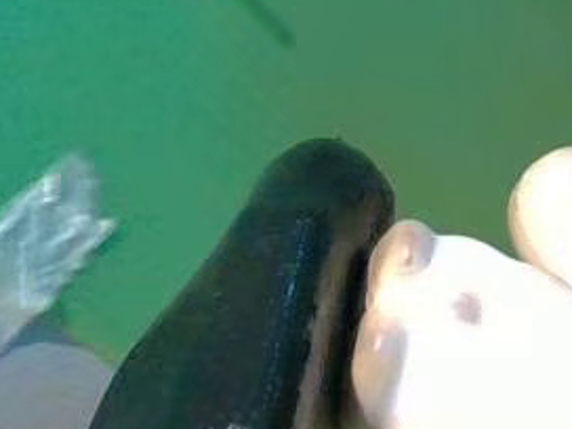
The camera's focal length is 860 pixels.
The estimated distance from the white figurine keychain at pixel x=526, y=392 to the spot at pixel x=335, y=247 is 21 millimetres.
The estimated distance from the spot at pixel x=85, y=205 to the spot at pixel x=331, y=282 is 167 millimetres.
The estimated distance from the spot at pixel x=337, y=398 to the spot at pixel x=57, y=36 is 171 millimetres.
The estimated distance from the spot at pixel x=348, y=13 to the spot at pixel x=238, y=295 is 252 millimetres.
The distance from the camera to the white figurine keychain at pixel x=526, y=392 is 74 millimetres.
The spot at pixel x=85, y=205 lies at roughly 235 millimetres from the camera.
